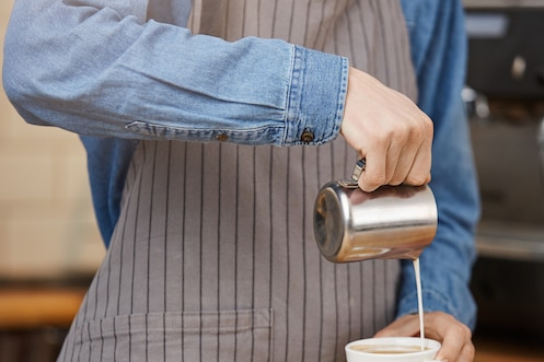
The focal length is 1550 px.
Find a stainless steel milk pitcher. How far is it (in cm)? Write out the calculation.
Position in the image: (373, 220)
Edge pixels: (314, 220), (437, 220)
Span in the image = 437 - 314 = 123 px
Real span ≈ 11.0 cm
Distance = focal length · real span / span in the image = 1550 · 11.0 / 123 = 138.6 cm
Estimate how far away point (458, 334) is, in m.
1.58
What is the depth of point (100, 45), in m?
1.38
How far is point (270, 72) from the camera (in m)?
1.37
